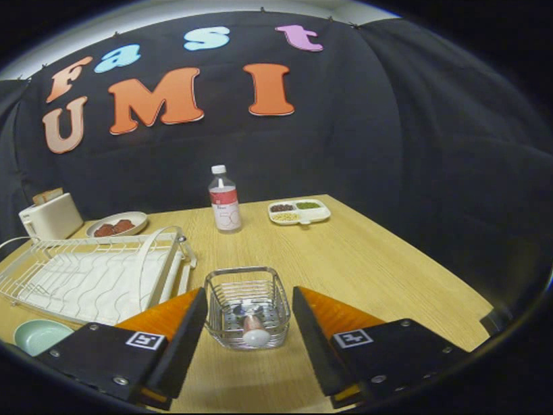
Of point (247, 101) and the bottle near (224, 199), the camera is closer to the bottle near (224, 199).
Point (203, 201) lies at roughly 0.738 meters from the camera.
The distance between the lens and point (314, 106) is 0.691 meters.
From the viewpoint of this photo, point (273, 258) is 0.409 meters away.
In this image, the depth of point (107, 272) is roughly 0.319 meters.
